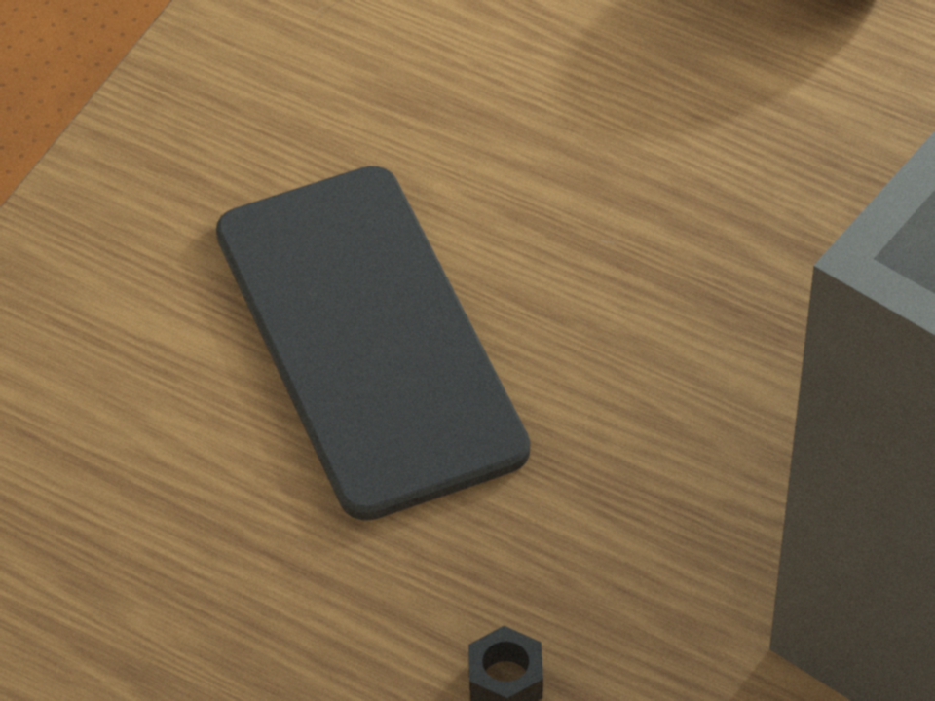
depth to point column 263, row 267 (centimetres): 128
lens-to-phone located at column 371, row 343 distance (centimetres): 126
sensor-to-nut located at column 508, row 651 distance (centimetres): 118
point column 458, row 336 z distance from camera (centimetres): 126
the phone located at column 371, row 343–the nut located at column 508, row 651 distance (centimetres): 14
estimated depth of point column 799, row 318 (centimetres): 127
